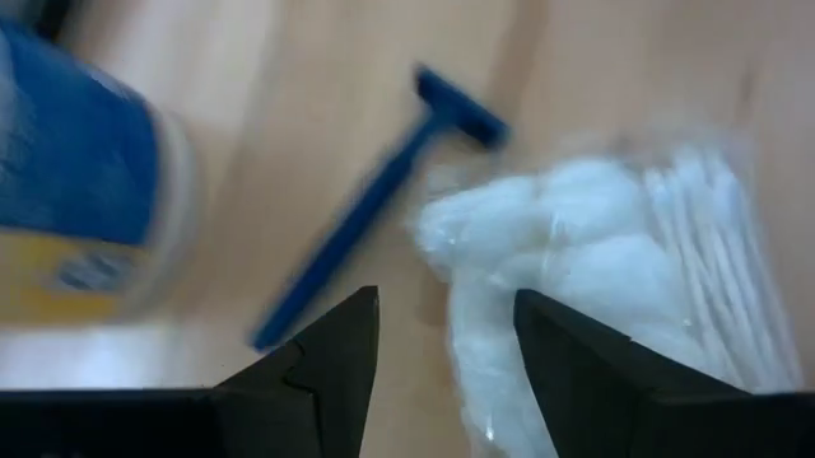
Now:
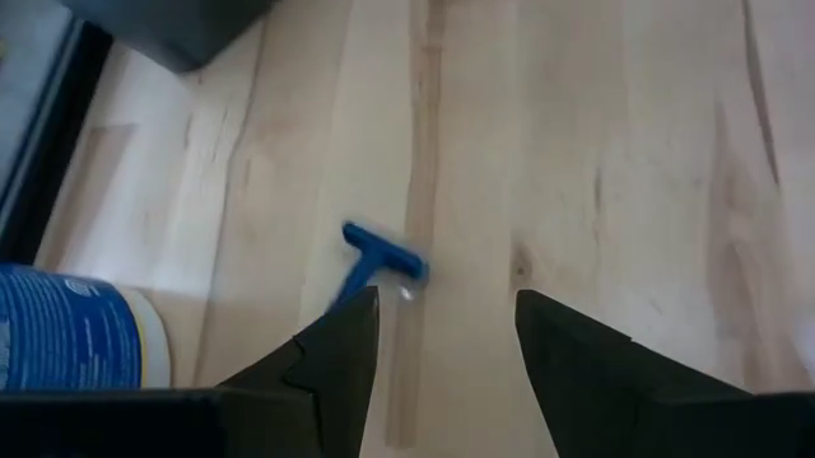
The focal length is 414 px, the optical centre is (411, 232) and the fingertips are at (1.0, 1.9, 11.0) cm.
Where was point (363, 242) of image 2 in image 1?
[435, 97]
